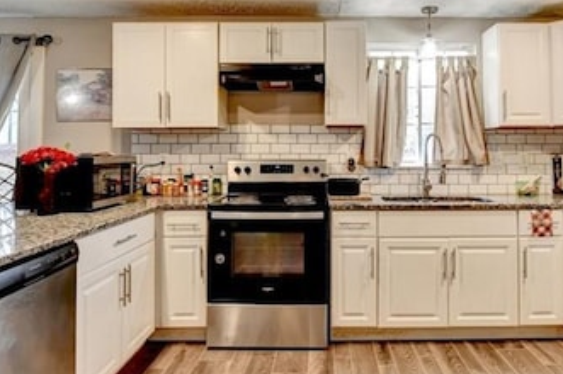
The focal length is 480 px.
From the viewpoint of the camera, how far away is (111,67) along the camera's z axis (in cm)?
373

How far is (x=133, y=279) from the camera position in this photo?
277 cm

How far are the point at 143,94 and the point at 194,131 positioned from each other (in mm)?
453

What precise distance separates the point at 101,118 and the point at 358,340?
244 centimetres

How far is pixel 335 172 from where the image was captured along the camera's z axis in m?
3.54

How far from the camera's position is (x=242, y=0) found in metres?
3.12

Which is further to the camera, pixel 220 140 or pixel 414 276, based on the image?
pixel 220 140

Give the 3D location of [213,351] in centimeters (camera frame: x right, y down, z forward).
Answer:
(-38, 97, 308)

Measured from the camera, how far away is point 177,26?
131 inches

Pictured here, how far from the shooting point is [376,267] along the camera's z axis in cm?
298

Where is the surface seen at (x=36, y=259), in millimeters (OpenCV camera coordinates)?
(-804, 231, 1779)

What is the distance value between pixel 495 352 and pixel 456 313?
31cm

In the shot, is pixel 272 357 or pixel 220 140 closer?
pixel 272 357

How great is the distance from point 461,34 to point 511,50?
47cm

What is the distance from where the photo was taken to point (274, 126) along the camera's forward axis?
3.60m

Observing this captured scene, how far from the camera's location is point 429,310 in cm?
295

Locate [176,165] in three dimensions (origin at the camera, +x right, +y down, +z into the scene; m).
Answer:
(-0.76, -0.18, 3.73)

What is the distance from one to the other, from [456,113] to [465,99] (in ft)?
0.39

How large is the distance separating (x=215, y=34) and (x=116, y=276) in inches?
66.6

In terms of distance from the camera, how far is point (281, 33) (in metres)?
3.24
